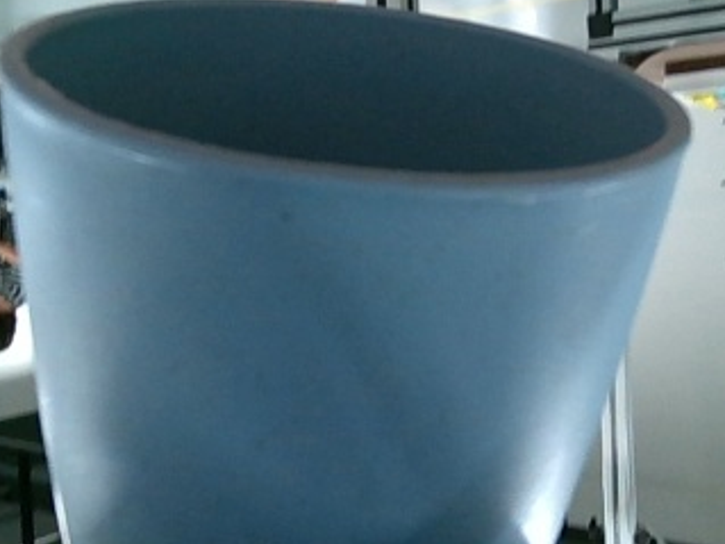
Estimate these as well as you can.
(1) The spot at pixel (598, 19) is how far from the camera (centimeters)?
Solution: Approximately 128.5 centimeters
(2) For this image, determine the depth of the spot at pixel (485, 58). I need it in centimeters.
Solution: Approximately 12.5 centimeters
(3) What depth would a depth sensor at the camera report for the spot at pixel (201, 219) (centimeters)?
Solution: Approximately 7.5 centimeters
